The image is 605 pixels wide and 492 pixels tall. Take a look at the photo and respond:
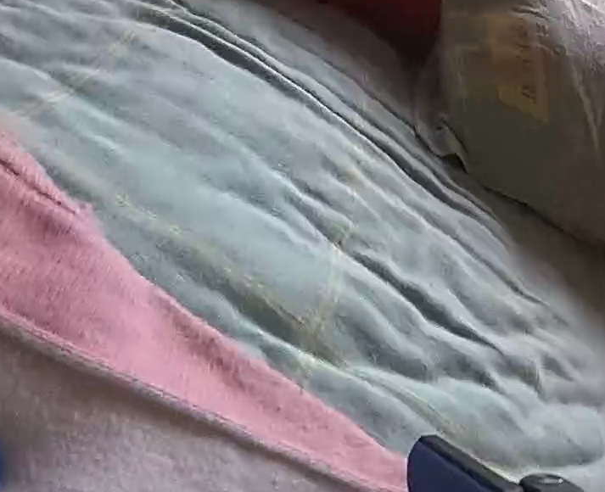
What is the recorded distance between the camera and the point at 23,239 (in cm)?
16.3

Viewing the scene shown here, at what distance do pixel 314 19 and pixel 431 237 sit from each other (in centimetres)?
26.9

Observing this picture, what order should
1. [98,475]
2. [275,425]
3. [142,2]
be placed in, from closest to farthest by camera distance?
[98,475] < [275,425] < [142,2]

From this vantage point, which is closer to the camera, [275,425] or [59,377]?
[59,377]

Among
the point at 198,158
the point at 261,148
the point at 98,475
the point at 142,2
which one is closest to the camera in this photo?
the point at 98,475

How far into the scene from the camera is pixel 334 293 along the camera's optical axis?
1.020 ft

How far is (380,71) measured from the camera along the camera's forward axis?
1.891ft

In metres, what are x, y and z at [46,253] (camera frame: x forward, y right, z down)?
(0.165, -0.071, 0.001)

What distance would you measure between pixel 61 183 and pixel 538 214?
470mm

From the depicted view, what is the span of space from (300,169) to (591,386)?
279 millimetres

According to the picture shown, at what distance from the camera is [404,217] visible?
1.352 ft

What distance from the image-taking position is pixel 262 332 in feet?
0.862

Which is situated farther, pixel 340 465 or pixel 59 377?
pixel 340 465

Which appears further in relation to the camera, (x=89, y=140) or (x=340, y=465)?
(x=89, y=140)

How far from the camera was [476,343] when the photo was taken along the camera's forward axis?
368 mm

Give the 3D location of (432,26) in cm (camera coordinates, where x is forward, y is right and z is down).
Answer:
(64.0, 14.3, -23.3)

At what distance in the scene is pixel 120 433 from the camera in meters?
0.144

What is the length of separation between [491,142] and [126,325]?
0.453 metres

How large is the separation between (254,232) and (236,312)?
55 millimetres

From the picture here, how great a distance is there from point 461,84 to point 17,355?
0.502 m

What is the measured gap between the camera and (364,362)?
0.957 feet

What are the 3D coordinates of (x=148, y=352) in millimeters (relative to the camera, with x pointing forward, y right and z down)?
(168, -42, 29)

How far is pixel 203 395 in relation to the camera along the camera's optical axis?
0.560ft
